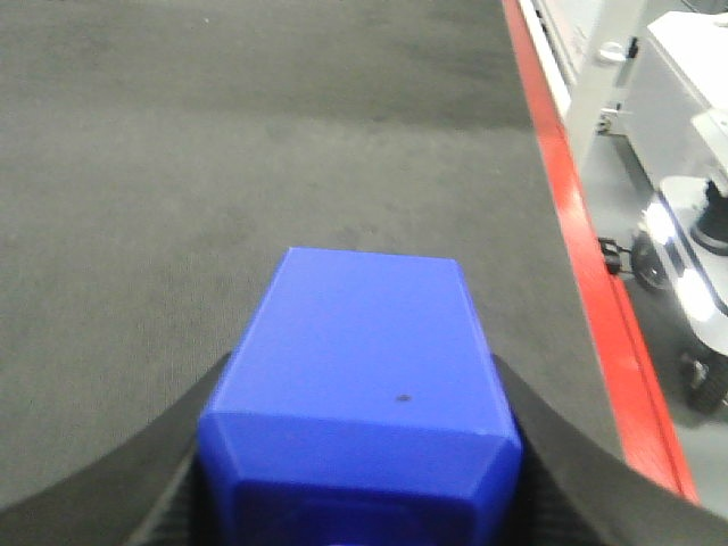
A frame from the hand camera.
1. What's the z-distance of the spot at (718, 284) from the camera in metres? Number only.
1.130
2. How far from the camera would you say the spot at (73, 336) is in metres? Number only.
0.390
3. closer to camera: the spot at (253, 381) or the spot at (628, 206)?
spot at (253, 381)
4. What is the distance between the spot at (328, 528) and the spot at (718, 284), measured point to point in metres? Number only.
1.269
